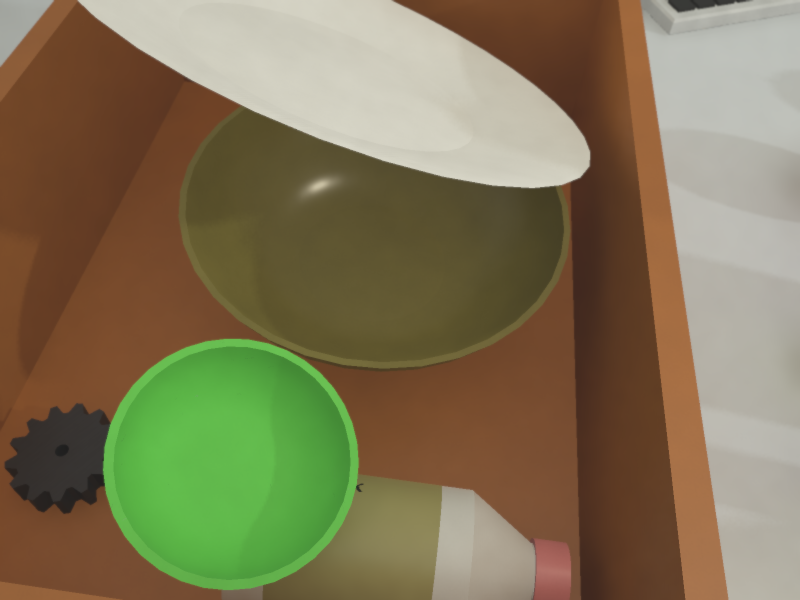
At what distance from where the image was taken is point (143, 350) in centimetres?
37.7

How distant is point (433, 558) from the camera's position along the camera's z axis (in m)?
0.26

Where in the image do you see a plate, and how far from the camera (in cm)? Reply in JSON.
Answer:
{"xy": [364, 82], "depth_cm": 34.1}

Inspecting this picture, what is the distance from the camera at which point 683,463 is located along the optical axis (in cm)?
22.1

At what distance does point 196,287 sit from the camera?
1.327 feet

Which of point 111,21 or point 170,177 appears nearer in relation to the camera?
point 111,21

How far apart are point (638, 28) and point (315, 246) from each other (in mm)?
202

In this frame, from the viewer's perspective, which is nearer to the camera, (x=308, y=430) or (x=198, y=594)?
(x=308, y=430)

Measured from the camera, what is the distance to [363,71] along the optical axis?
354mm

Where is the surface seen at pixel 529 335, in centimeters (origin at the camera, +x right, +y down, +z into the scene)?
(7.0, 1.9, 39.3)

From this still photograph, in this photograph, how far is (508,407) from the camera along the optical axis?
365 millimetres

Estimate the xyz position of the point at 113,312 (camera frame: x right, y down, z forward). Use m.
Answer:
(-0.155, 0.007, 0.392)

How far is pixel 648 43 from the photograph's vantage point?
1.899 feet

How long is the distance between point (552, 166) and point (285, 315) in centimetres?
14.2

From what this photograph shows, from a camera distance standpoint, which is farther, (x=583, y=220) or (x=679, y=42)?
(x=679, y=42)

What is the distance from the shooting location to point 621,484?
26.9 centimetres

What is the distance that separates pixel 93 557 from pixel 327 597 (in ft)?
0.39

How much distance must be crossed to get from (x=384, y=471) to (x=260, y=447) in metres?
0.09
